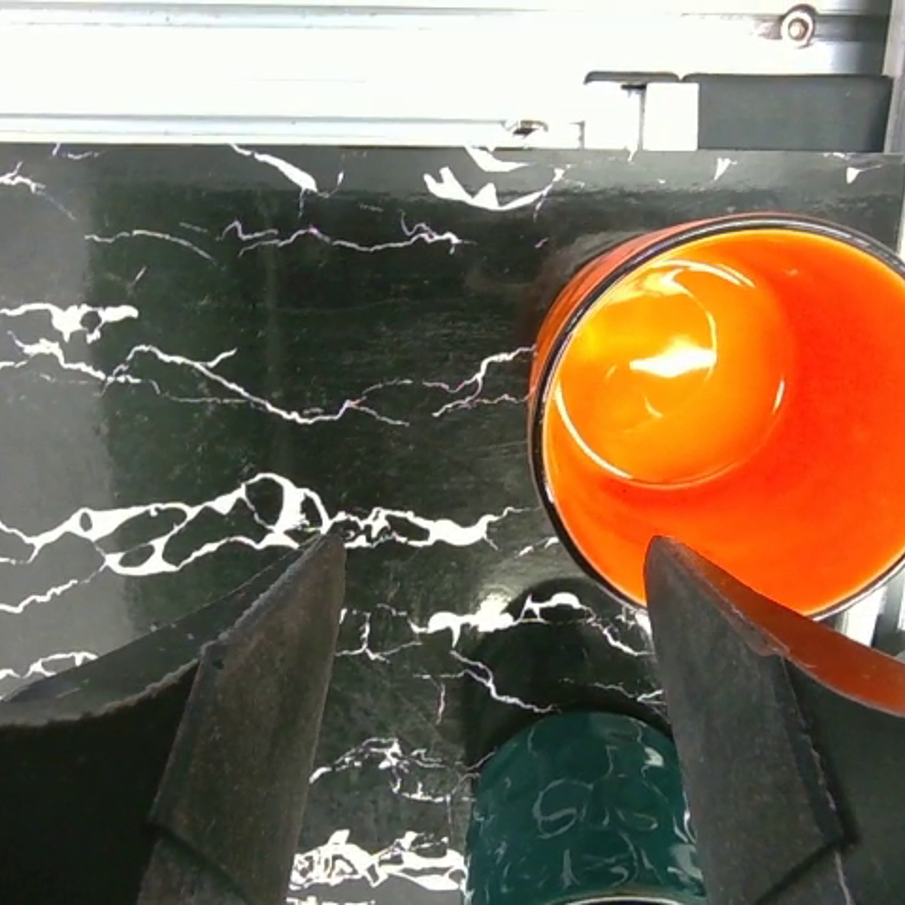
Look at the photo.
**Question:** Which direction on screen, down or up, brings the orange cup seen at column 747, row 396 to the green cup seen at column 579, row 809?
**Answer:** down

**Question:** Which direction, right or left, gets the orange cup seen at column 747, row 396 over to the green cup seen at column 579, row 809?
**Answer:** left

